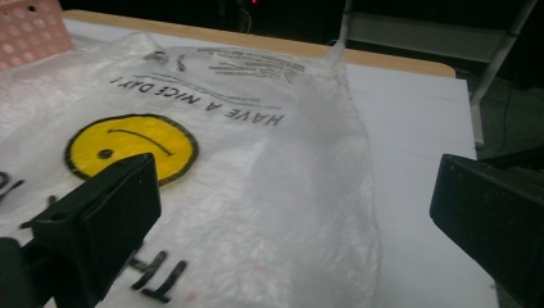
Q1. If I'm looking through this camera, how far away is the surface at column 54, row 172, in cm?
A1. 22.0 cm

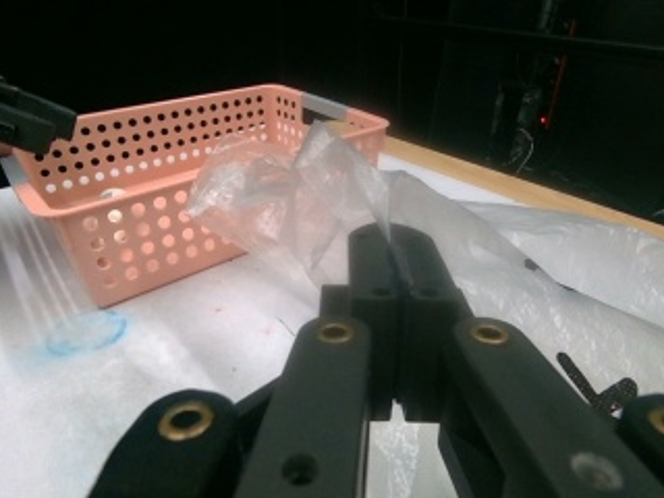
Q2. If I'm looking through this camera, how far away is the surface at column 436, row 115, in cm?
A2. 153.5 cm

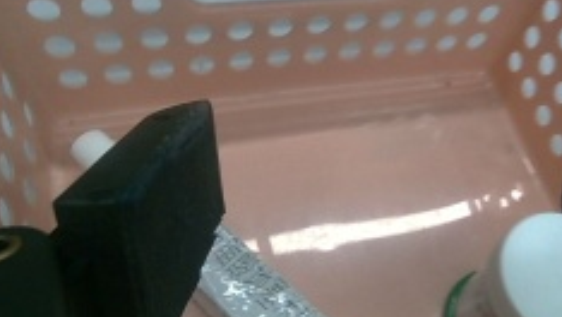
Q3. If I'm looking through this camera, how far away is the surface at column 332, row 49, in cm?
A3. 21.3 cm

